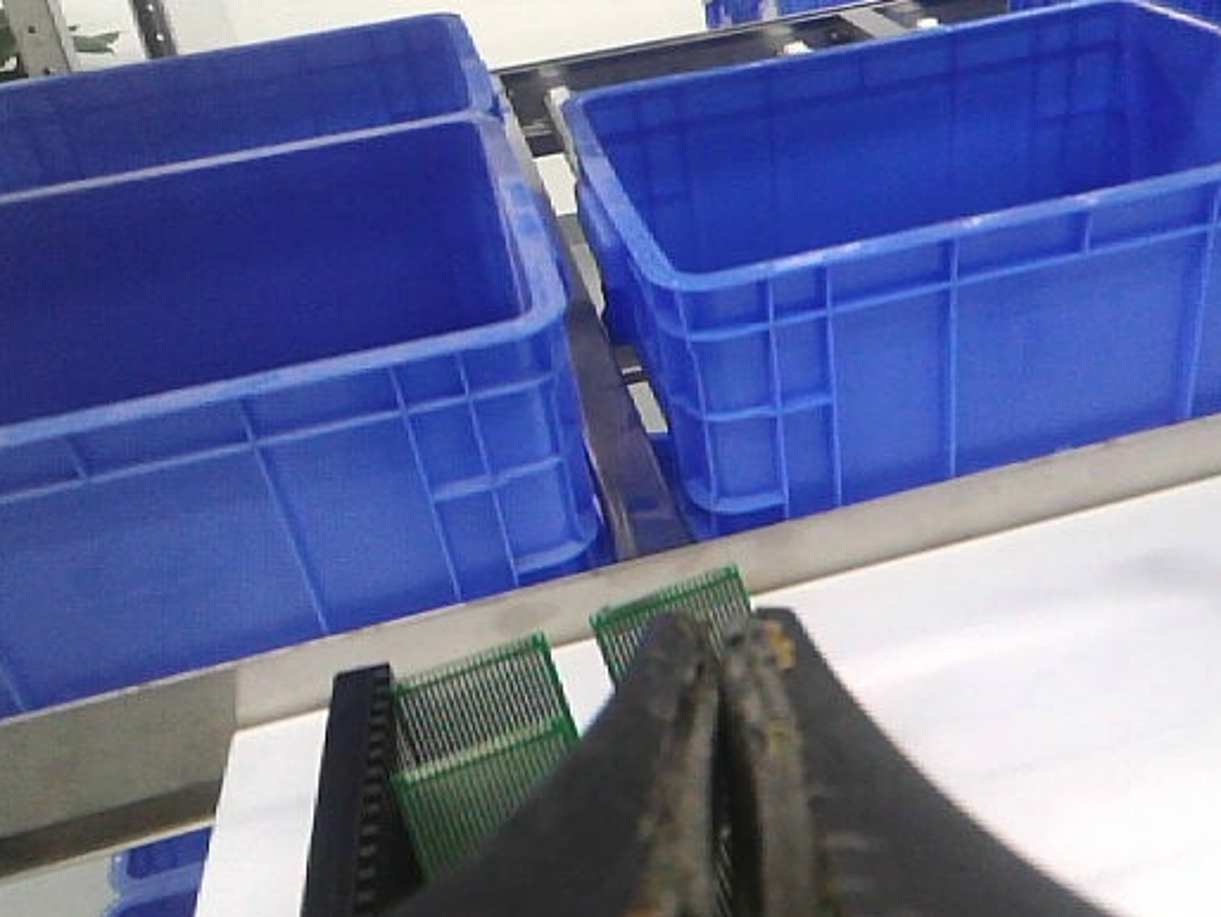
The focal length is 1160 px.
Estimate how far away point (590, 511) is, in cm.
60.0
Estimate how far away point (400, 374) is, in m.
0.508
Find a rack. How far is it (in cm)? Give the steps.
Position in the image: (362, 808)
Endpoints: (314, 810), (403, 822)
Span in pixels = sqrt((403 - 314)^2 + (822 - 810)^2) = 90 px
True span ≈ 2.8 cm
Depth = focal length * true span / span in pixels = 1160 * 2.8 / 90 = 36.1 cm
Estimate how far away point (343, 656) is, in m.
0.569
